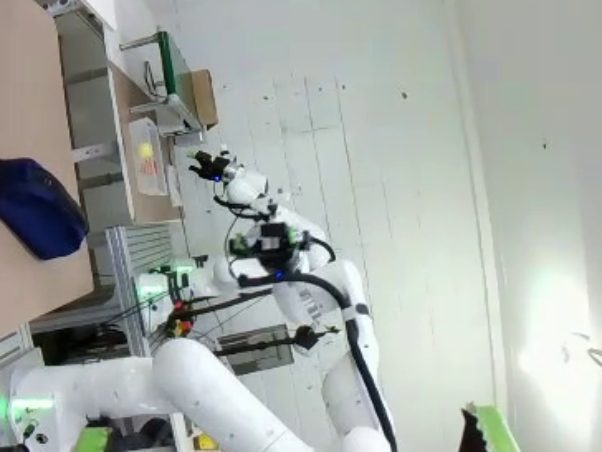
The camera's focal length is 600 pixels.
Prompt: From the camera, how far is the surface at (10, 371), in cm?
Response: 99.0

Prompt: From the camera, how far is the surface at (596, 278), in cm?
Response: 257.9

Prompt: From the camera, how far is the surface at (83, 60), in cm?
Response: 269.6

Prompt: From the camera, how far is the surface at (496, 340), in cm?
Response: 375.0

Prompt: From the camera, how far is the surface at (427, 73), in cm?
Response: 372.1

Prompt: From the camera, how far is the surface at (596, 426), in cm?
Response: 262.0

